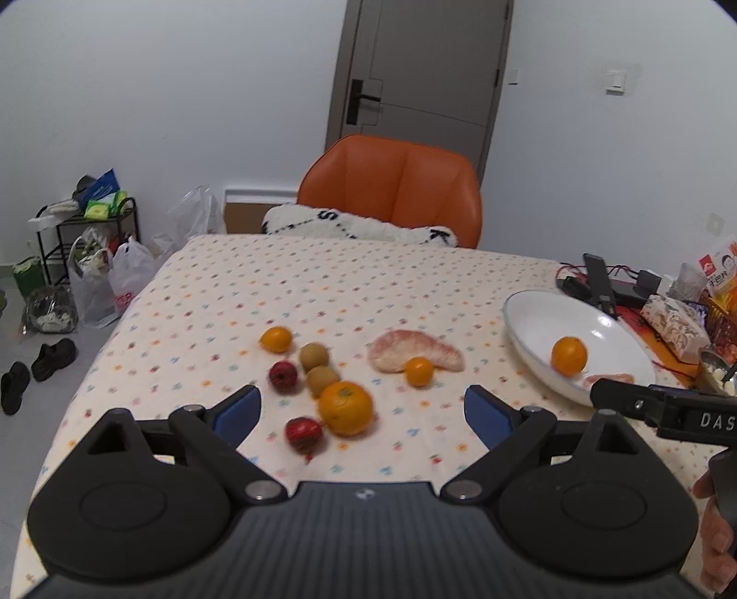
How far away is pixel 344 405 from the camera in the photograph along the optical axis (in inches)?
8.60

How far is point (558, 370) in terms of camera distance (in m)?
0.299

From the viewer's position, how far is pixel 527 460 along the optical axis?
7.1 cm

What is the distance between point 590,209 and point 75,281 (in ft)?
7.164

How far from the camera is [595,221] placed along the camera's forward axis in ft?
3.296

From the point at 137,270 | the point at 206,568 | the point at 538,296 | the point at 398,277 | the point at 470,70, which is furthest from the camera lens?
the point at 470,70

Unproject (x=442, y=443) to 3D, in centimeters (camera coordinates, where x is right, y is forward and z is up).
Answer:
(5.7, 23.3, -10.0)

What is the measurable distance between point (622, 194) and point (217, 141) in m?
1.740

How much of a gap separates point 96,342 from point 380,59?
73.60 inches

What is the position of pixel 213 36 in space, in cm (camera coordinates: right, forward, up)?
(-71.8, 112.2, 128.8)

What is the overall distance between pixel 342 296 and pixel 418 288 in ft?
0.346

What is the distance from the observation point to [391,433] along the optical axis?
0.778 ft

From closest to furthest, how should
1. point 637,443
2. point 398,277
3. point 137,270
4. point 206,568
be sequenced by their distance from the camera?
point 206,568, point 637,443, point 398,277, point 137,270

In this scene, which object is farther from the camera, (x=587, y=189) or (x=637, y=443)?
(x=587, y=189)

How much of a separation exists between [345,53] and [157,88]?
940 mm

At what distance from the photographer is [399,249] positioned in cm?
55.1

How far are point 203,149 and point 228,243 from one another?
4.279 feet

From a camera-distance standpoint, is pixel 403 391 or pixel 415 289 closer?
pixel 403 391

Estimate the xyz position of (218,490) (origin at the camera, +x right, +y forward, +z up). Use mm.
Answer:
(-29, 56, -36)

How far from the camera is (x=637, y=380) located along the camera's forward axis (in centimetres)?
28.7

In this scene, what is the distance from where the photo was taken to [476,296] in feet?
1.467

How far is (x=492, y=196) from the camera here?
1.676m

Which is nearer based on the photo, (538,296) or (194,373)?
(194,373)
